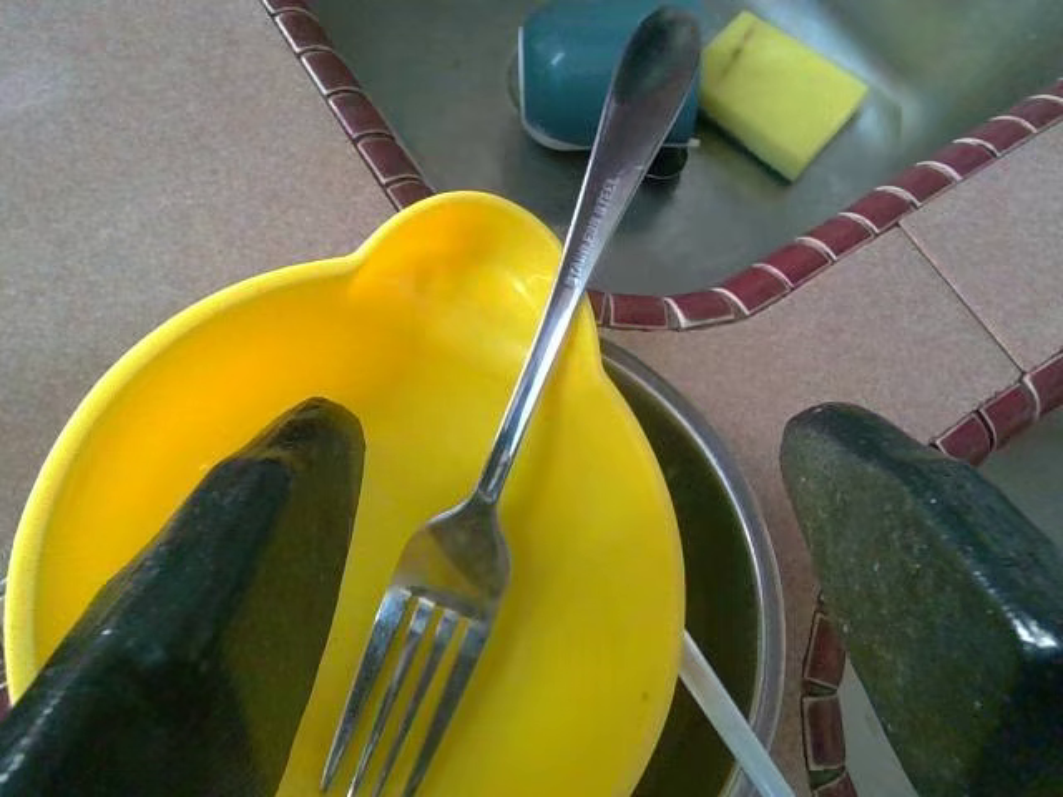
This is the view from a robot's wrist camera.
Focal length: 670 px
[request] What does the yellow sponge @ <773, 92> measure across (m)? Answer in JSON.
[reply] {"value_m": 0.096}
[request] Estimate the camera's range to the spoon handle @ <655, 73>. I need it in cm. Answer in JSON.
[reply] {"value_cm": 14.6}
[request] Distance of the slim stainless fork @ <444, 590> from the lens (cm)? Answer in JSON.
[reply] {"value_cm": 13.4}
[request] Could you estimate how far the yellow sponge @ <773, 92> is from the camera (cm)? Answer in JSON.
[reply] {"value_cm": 40.8}
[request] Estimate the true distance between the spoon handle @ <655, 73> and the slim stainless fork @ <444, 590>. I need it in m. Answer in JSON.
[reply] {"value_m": 0.119}
